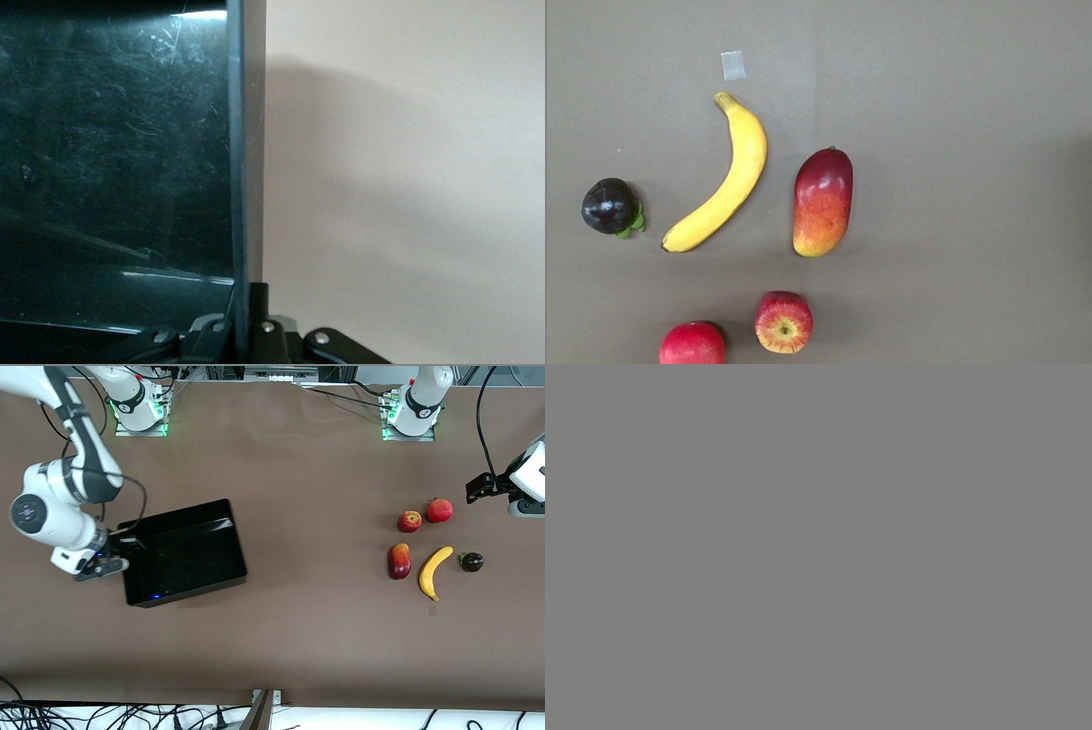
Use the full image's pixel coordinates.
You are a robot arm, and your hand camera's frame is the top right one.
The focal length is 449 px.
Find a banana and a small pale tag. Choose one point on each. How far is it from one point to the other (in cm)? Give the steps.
Banana: pixel (746, 166), depth ≈ 48.7 cm
Small pale tag: pixel (732, 67), depth ≈ 49.7 cm
Difference across the image ≈ 11.3 cm
Depth difference = 49.7 - 48.7 = 1.0 cm
Distance = √(difference across the image² + depth difference²) = √(11.3² + 1.0²) = 11.3 cm
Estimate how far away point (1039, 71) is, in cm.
49.2
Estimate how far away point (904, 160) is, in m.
0.515
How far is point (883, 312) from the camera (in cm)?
55.1
